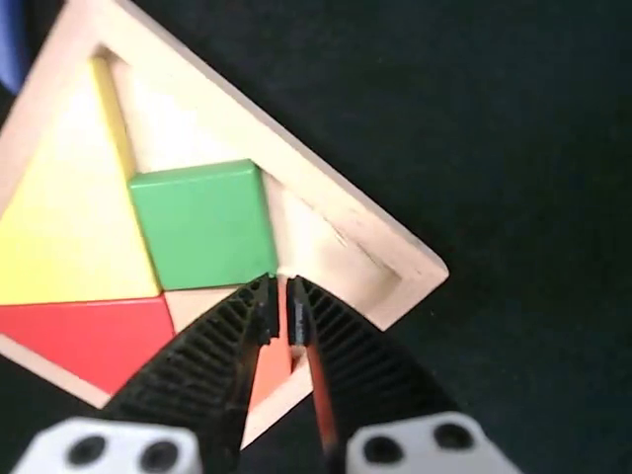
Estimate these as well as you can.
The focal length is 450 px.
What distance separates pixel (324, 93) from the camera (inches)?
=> Approx. 4.8 in
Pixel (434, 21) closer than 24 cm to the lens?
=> Yes
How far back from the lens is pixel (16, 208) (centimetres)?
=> Approx. 13.4 cm
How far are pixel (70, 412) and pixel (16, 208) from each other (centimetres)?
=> Approx. 8.9 cm
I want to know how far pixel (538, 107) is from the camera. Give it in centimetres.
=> Approx. 12.2 cm
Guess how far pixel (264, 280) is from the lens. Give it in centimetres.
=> Approx. 12.5 cm
